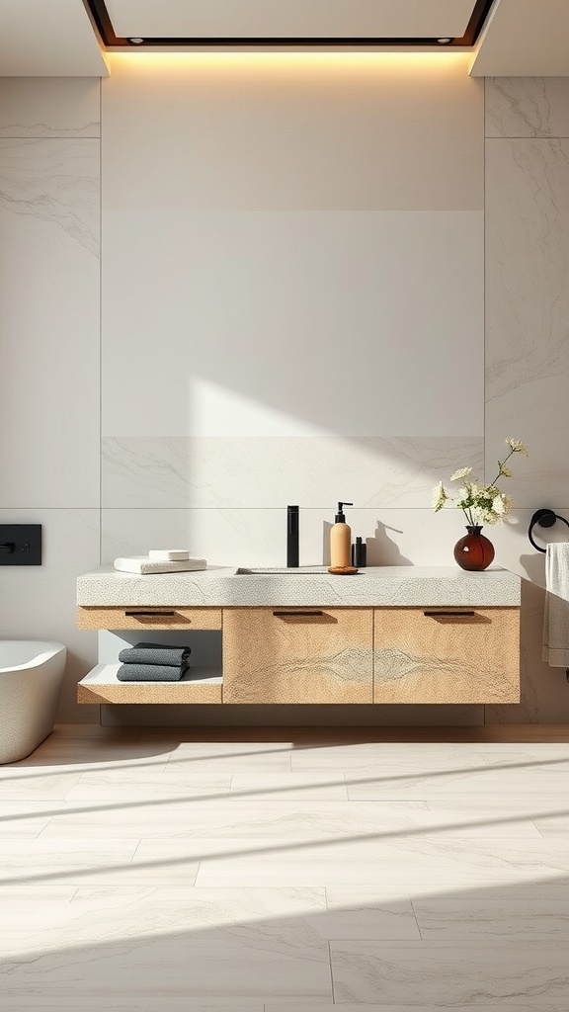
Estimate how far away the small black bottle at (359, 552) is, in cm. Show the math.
Endpoints: (359, 536), (359, 568)
Real size: about 12.7 cm
Size in pixels = 568 - 536 = 32 px
Focal length: about 930 px
Distance from the camera = focal length * real size / size in pixels = 930 * 12.7 / 32 = 369.1 cm
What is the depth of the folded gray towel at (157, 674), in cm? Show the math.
Endpoints: (116, 673), (187, 672)
Real size: about 25.8 cm
Size in pixels = sqrt((187 - 116)^2 + (673 - 672)^2) = 71 px
Distance from the camera = focal length * real size / size in pixels = 930 * 25.8 / 71 = 337.9 cm
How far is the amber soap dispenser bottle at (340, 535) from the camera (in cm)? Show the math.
Endpoints: (341, 502), (340, 569)
Real size: about 26.6 cm
Size in pixels = sqrt((341 - 340)^2 + (569 - 502)^2) = 67 px
Distance from the camera = focal length * real size / size in pixels = 930 * 26.6 / 67 = 369.2 cm
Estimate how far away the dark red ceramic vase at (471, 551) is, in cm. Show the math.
Endpoints: (474, 526), (474, 571)
Real size: about 17.6 cm
Size in pixels = 571 - 526 = 45 px
Distance from the camera = focal length * real size / size in pixels = 930 * 17.6 / 45 = 363.7 cm
